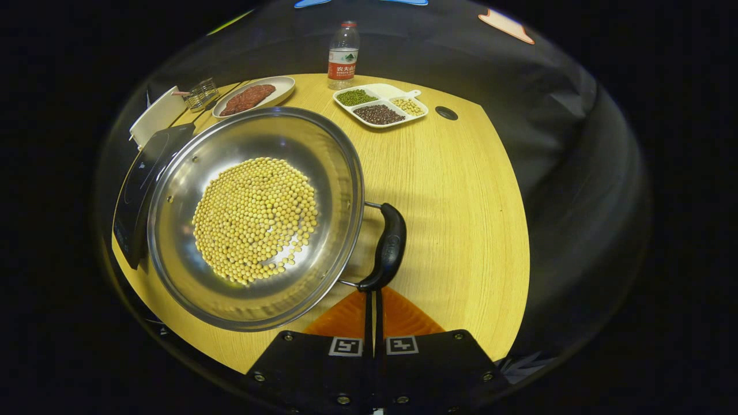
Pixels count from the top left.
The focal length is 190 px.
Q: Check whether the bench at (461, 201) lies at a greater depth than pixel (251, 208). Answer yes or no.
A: Yes.
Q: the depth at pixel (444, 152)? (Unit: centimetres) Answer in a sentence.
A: The distance between the lens and pixel (444, 152) is 27.4 centimetres.
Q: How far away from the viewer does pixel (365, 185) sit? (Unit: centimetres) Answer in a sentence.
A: The z-distance from the camera to pixel (365, 185) is 23.1 centimetres.
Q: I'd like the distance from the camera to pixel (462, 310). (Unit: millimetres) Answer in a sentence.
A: Along the camera's viewing axis, pixel (462, 310) is 170 millimetres out.
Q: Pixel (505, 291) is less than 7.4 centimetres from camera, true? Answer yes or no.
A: No.
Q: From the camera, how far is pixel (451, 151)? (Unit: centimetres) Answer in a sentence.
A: The estimated depth of pixel (451, 151) from the camera is 27.6 centimetres.
